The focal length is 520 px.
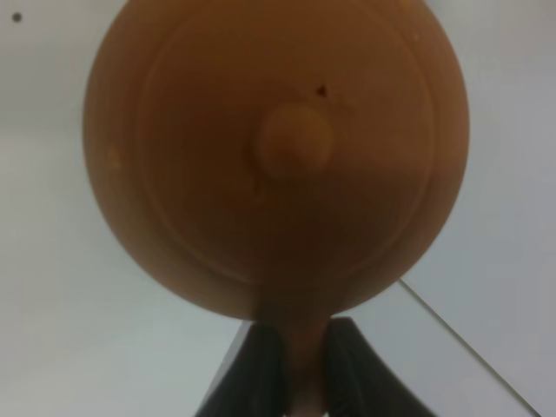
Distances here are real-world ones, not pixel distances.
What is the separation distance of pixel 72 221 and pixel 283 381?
162 mm

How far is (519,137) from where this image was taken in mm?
283

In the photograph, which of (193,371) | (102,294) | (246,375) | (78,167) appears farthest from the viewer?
(193,371)

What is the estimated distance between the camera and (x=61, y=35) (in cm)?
17.4

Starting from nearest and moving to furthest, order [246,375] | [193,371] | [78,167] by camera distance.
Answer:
[246,375] < [78,167] < [193,371]

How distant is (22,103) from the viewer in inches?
7.13

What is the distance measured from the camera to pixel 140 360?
365 millimetres

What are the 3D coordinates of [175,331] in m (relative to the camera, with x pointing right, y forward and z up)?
(-0.065, 0.342, -0.078)

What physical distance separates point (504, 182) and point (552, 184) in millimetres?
25

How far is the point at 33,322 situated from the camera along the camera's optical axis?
0.27m

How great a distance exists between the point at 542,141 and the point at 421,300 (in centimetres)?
12.5

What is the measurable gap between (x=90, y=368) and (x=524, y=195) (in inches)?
11.10

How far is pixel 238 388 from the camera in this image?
0.287 feet

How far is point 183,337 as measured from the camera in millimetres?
347

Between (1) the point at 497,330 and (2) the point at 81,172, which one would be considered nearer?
(2) the point at 81,172

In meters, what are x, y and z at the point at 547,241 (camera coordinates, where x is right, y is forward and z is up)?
(0.162, 0.315, -0.017)

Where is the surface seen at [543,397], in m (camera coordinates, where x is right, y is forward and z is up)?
(0.196, 0.388, -0.136)

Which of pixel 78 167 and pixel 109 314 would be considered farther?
pixel 109 314

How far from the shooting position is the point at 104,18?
180 millimetres

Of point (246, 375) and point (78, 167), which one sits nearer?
point (246, 375)

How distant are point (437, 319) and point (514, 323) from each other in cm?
4.8

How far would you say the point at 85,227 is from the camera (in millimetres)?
243

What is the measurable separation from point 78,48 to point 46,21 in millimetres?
15
